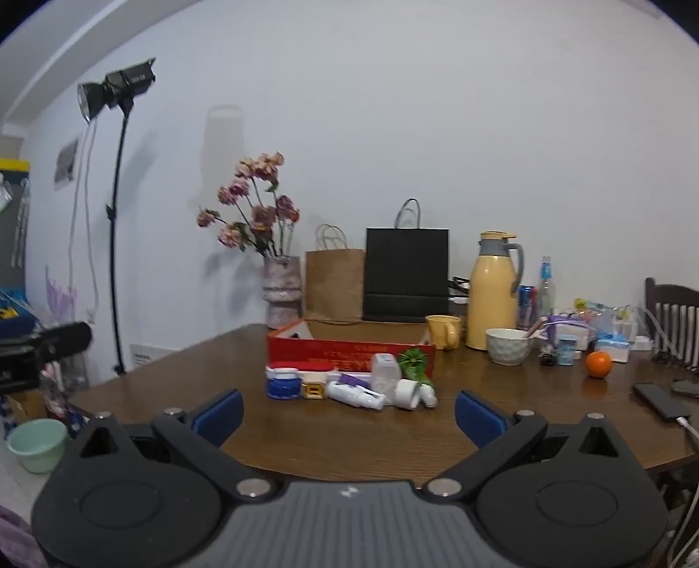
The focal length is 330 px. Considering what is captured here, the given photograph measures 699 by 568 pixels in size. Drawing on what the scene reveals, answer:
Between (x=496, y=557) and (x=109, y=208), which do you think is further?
(x=109, y=208)

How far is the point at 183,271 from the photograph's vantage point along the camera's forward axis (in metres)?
1.235

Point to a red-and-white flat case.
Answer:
[314,364]

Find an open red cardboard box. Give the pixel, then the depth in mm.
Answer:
(341, 352), 612 mm

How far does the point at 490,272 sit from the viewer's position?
77.2cm

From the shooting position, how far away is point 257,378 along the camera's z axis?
601 mm

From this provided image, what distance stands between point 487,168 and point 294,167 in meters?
0.671

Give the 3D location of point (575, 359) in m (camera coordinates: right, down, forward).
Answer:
(0.563, 0.112, 0.671)

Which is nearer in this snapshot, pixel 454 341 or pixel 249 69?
pixel 454 341

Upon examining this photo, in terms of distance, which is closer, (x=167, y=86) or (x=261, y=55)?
(x=261, y=55)

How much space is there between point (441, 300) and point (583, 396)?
518 millimetres

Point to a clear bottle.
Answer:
(385, 374)

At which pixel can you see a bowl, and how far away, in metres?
[509,346], 0.646 metres

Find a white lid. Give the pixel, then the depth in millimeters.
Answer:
[282, 372], 538 millimeters

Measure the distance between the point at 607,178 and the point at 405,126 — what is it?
0.773 meters

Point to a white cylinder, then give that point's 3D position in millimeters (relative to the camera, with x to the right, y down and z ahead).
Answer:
(409, 393), at (85, 115, 464)

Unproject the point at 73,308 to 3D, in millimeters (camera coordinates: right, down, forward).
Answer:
(-1724, -41, 1466)

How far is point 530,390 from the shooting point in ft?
1.701

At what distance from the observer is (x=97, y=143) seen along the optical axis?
1.275 meters

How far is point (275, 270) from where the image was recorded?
101.1 centimetres

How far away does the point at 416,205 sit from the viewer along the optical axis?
1.004m

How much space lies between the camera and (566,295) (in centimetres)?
93.5

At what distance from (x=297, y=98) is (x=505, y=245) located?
924 mm
